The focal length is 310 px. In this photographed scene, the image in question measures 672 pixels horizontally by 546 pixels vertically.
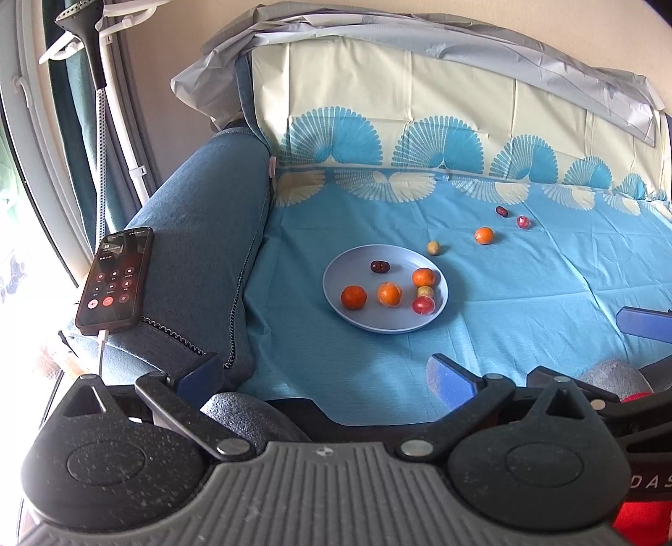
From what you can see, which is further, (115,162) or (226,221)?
(115,162)

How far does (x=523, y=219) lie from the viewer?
607mm

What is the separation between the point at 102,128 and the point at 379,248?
70.5 cm

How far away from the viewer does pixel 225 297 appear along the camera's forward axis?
399 mm

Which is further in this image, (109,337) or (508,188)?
(508,188)

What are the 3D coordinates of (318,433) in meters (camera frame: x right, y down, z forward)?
(-0.011, 0.176, 0.329)

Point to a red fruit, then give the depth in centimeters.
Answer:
(523, 221), 60.5 centimeters

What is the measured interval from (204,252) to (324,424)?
262 mm

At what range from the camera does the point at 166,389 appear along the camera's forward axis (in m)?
0.083

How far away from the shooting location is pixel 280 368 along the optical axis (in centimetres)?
37.6

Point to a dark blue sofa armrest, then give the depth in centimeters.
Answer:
(198, 219), 41.2 centimeters

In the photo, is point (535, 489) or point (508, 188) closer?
point (535, 489)

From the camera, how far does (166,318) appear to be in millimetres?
288

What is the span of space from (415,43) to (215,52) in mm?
490

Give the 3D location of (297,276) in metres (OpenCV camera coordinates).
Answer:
(-0.051, -0.007, 0.528)

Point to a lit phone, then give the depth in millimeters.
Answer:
(114, 282), 279 millimeters

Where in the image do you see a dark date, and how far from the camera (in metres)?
(501, 211), 0.650 metres

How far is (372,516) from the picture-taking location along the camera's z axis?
4.1cm

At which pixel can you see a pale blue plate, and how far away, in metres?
(357, 319), 0.449 metres

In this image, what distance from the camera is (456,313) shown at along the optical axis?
0.453 meters

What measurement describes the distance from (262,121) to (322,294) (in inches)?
20.02

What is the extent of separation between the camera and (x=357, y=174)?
2.569 ft

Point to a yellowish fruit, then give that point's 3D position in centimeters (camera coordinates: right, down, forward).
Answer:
(434,247), at (20.1, -6.3, 56.6)
